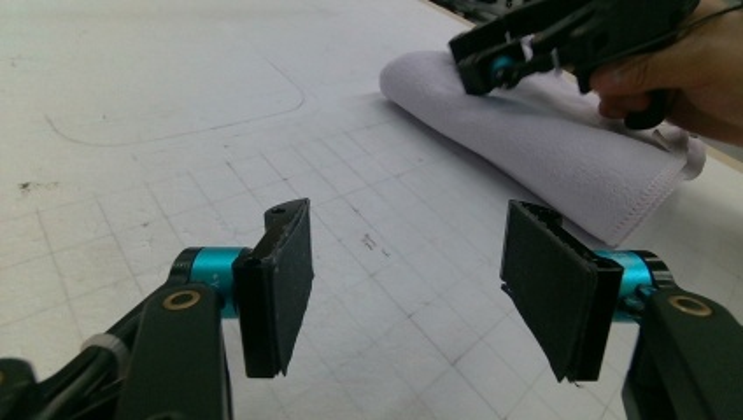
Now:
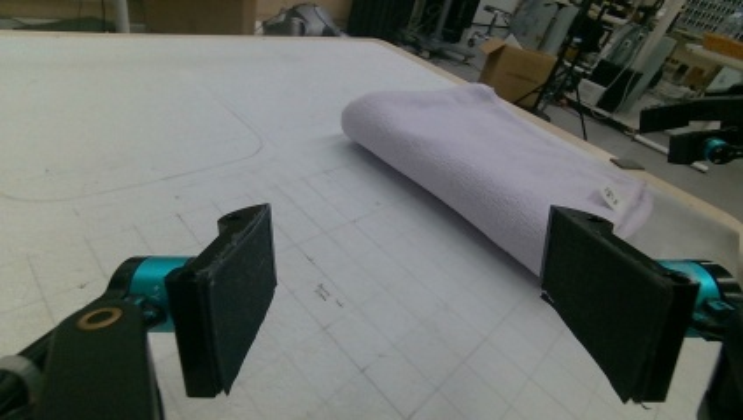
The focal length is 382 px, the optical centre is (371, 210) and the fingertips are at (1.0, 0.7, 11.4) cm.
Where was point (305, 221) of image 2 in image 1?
[350, 174]
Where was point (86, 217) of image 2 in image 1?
[144, 162]
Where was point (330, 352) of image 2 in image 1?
[378, 298]
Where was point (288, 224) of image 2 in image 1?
[333, 177]
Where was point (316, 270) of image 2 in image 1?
[362, 220]
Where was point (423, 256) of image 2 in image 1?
[466, 212]
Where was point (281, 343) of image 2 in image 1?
[331, 287]
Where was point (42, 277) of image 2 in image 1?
[110, 214]
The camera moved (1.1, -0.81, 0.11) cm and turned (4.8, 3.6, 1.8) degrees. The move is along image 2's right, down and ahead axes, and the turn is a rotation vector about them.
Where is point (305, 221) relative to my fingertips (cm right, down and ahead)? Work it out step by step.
In image 1: (350, 174)
Lens distortion: small
With the camera's turn undone = (350, 174) rotated by (-4.8, -3.6, -1.8) degrees = (325, 207)
Disparity in x = 325 - 305 = 20 px
Pixels from centre = 325 - 371 = -46 px
Depth = (focal length × move right - pixels from centre × move ahead) / disparity = (382 × 1.1 - (-46) × 0.11) / 20 = (420.2 - (-5.06)) / 20 = 425.26 / 20 = 21.3 cm
Right of the camera = (x - centre x) × depth / focal length = (305 - 371) × 21.3 / 382 = -3.7 cm
Down from the camera = (y - centre y) × depth / focal length = (221 - 210) × 21.3 / 382 = 0.6 cm
From the fingertips = (right, down, depth) - fingertips = (-3.7, 0.6, 21.3) - (1.0, 0.7, 11.4) = (-4.7, -0.1, 9.9) cm
Between the fingers? no
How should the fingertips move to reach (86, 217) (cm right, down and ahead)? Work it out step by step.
In image 1: (144, 162)
Lens distortion: small
With the camera's turn undone = (144, 162) rotated by (-4.8, -3.6, -1.8) degrees = (111, 201)
Disparity in x = 111 - 86 = 25 px
Pixels from centre = 111 - 371 = -260 px
Depth = (focal length × move right - pixels from centre × move ahead) / disparity = (382 × 1.1 - (-260) × 0.11) / 25 = (420.2 - (-28.6)) / 25 = 448.8 / 25 = 18.0 cm
Right of the camera ≈ -13.6 cm
Down from the camera ≈ 0.4 cm
From the fingertips = (right, down, depth) - fingertips = (-13.6, 0.4, 18.0) - (1.0, 0.7, 11.4) = (-14.6, -0.3, 6.6) cm
Between the fingers? no
